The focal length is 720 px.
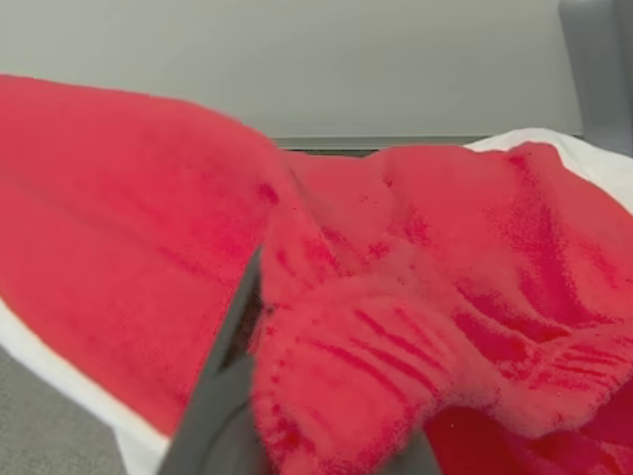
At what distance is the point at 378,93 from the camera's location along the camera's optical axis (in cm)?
68.0

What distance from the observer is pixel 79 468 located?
0.283 m

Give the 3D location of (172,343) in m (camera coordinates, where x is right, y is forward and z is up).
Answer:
(-0.026, 0.133, -0.019)

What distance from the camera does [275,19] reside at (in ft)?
2.133

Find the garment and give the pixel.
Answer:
(463, 297)

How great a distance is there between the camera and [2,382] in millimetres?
332

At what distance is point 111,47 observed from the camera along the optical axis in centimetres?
79.4

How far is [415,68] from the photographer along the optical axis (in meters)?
0.631

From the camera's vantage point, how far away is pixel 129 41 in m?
0.769

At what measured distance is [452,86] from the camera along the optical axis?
2.079 feet

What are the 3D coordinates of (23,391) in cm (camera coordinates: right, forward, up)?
(-13.0, 32.4, -6.8)
